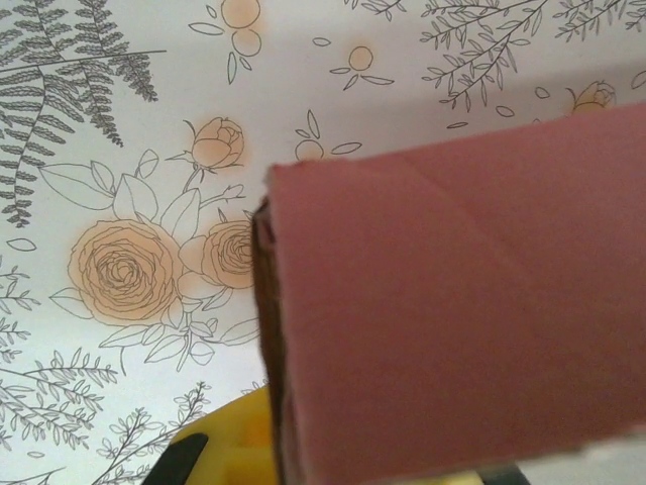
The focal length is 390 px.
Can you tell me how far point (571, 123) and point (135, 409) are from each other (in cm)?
20.3

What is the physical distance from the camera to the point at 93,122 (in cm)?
13.2

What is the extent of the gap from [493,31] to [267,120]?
0.284 ft

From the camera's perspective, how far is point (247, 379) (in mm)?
156

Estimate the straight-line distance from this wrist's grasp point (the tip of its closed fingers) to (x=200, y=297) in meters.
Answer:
0.07

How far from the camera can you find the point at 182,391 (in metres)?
0.15

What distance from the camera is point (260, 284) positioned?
0.487 feet

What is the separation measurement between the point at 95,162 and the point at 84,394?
0.293 ft

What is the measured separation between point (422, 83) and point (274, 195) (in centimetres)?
6.7

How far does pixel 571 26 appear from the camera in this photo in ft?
0.47

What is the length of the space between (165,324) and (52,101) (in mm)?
86

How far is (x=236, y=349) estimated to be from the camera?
153 millimetres

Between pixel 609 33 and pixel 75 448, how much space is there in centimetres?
25.9

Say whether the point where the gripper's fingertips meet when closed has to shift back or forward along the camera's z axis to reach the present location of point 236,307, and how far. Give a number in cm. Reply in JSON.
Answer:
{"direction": "forward", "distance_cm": 5.6}

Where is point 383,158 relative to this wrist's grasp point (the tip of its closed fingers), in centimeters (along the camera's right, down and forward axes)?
(1.9, -6.6, 5.1)

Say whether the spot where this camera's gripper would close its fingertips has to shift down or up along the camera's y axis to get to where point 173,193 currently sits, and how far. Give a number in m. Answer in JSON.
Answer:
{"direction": "up", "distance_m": 0.052}

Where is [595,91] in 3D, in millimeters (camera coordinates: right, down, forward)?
(102, -58, 148)

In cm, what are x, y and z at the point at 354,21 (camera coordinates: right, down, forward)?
(1.0, -7.6, 13.4)

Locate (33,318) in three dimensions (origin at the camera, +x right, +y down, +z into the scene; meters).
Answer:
(-0.108, 0.028, 0.143)

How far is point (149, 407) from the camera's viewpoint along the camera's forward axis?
0.507 ft

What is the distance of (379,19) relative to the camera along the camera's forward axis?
135 millimetres

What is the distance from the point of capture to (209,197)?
0.463 feet
